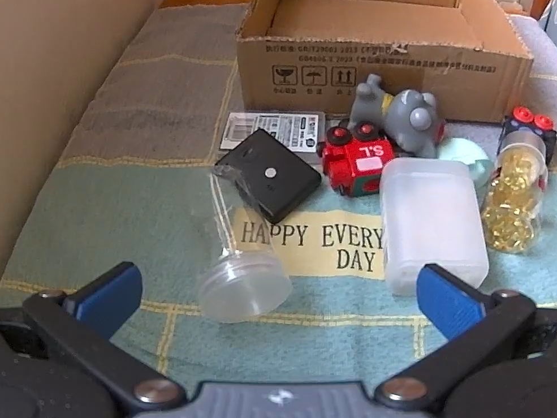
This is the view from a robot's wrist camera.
1. If the camera swivels sideways, in which direction, right or left, is the white plastic container near 431,211 lost before it is ever centred?
Left
2. Sliding the camera sideways to centre the white plastic container near 431,211, which way should it move, left or right?
Right
